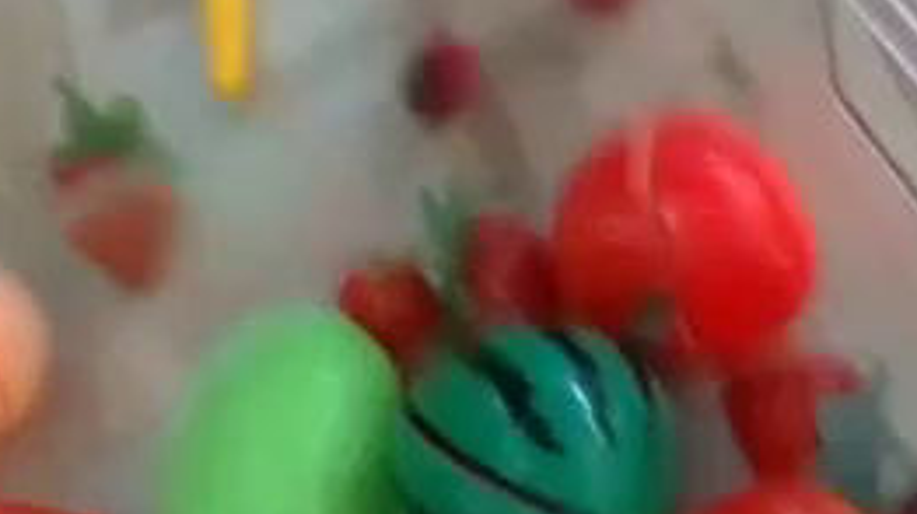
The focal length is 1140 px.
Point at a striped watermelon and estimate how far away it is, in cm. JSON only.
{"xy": [533, 459], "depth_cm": 21.7}
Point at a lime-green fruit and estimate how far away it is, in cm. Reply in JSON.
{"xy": [274, 459], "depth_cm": 24.5}
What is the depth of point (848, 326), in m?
0.281
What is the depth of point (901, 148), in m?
0.291
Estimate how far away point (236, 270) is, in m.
0.308
